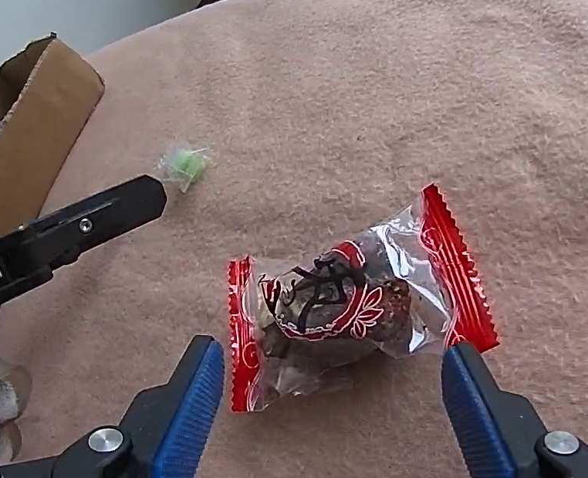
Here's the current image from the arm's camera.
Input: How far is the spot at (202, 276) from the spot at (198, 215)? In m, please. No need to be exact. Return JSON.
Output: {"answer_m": 0.03}
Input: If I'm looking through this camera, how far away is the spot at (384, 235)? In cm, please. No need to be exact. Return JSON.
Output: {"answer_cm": 14}
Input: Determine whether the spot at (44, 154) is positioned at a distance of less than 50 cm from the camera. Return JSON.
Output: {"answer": true}
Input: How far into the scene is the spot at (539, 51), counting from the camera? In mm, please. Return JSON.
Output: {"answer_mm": 164}
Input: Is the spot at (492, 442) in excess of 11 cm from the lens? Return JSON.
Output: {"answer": false}
